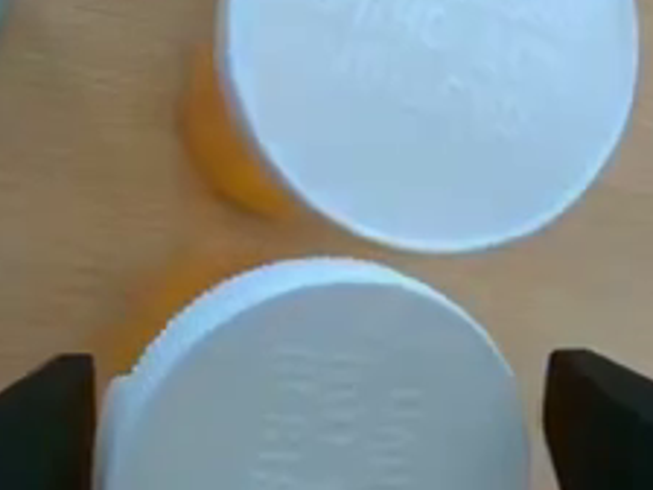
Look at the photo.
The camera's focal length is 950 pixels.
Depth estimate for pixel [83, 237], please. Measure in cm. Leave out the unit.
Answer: 15.4
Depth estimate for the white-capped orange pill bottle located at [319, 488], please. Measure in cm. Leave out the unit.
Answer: 9.3
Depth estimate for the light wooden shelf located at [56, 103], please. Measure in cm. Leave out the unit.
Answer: 15.2
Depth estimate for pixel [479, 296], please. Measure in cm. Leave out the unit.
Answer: 17.3
